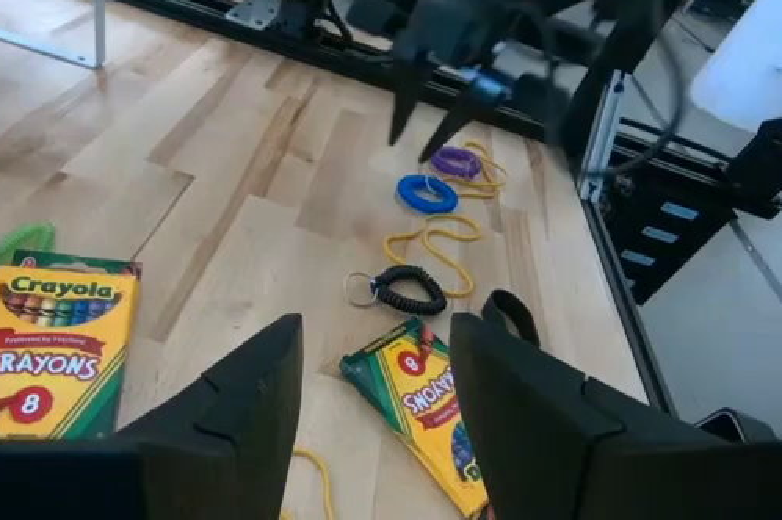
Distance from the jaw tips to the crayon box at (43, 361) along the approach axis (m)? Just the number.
0.114

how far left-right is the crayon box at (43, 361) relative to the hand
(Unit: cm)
15.3 to the left

